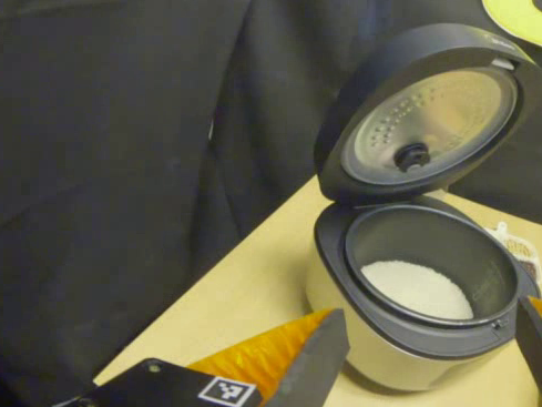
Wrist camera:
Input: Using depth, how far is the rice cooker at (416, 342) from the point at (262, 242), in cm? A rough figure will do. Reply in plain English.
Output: 34 cm or so.
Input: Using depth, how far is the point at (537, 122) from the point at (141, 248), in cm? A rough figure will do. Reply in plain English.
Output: 107 cm or so.
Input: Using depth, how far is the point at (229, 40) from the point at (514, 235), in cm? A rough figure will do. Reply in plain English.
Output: 87 cm or so.
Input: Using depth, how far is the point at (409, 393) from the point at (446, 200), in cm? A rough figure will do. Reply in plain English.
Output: 55 cm or so.
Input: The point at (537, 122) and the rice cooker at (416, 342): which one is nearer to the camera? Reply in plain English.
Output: The rice cooker at (416, 342), it seems.
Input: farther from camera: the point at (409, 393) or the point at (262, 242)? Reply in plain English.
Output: I think the point at (262, 242).
